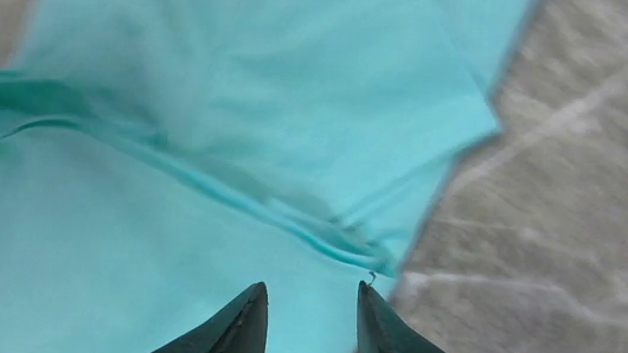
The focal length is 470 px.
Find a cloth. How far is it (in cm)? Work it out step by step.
Position in the image: (200, 128)
Opposite edges: (21, 44), (408, 249)
Span in the image = sqrt((408 - 21)**2 + (249 - 44)**2) = 438 px
Real span ~ 23.7 cm
Depth = focal length * real span / span in the image = 470 * 23.7 / 438 = 25.4 cm
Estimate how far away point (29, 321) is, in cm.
27.6
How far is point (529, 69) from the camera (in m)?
0.230
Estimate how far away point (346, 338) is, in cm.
24.9
